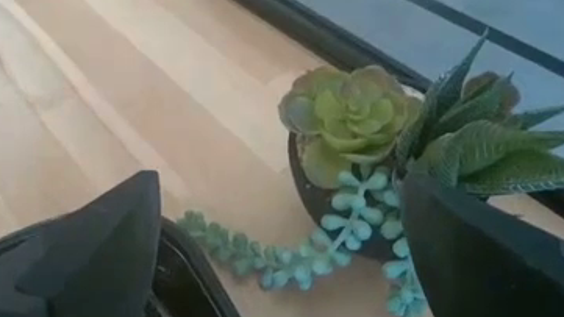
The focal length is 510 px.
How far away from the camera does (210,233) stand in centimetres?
28.2

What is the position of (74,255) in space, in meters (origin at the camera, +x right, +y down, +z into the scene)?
(-0.028, 0.013, 0.068)

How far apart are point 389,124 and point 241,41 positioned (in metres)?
0.194

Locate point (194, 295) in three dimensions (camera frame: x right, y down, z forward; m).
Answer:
(-0.040, 0.062, 0.232)

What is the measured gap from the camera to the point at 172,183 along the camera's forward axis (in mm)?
315

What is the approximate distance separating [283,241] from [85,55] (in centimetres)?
22.5

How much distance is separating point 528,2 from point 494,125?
190.2 cm

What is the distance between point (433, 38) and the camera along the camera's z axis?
1.715 m

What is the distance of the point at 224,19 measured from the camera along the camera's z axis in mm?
419

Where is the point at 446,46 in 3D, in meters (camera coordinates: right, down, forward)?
(0.531, -0.369, 1.686)

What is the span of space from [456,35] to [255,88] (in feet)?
4.997

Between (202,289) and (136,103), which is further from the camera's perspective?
(136,103)

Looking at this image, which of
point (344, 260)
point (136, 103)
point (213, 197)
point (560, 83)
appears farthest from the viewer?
point (560, 83)

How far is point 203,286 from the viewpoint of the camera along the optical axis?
22.6 cm

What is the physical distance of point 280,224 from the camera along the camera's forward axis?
0.977ft

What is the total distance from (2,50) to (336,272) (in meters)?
0.317

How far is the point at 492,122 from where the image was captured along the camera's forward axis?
21.4cm

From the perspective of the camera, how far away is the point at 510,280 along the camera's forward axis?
0.075 metres

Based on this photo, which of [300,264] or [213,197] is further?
[213,197]

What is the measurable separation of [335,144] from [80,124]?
194mm

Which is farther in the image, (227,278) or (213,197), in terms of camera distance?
(213,197)

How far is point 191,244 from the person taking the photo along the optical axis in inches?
9.38

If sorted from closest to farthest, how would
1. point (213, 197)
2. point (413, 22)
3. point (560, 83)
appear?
point (213, 197) → point (560, 83) → point (413, 22)
